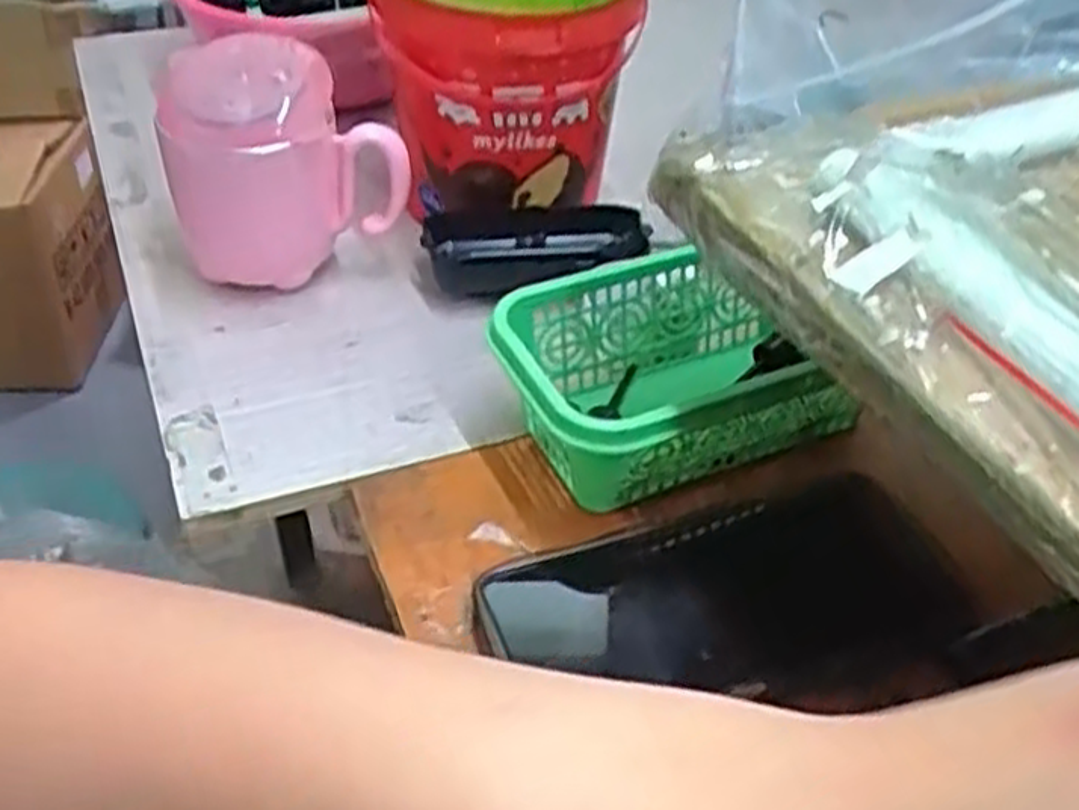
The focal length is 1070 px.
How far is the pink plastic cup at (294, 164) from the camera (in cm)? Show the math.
Edges: (282, 35), (282, 289)
Actual size ≈ 12.1 cm
Apparent size = 289 - 35 = 254 px
Depth = focal length * actual size / apparent size = 1070 * 12.1 / 254 = 51.0 cm
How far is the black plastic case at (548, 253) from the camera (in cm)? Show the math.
Edges: (428, 258), (649, 246)
Actual size ≈ 11.1 cm
Apparent size = sqrt((649 - 428)^2 + (258 - 246)^2) = 221 px
Depth = focal length * actual size / apparent size = 1070 * 11.1 / 221 = 53.7 cm
